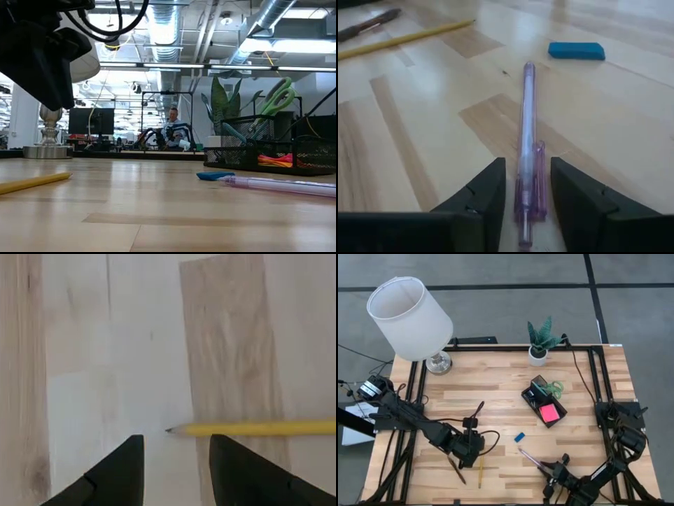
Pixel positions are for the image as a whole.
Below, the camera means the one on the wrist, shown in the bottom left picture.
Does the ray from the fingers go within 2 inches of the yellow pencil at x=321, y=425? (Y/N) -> N.
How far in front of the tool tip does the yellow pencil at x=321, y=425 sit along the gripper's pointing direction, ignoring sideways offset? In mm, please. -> ~52 millimeters.
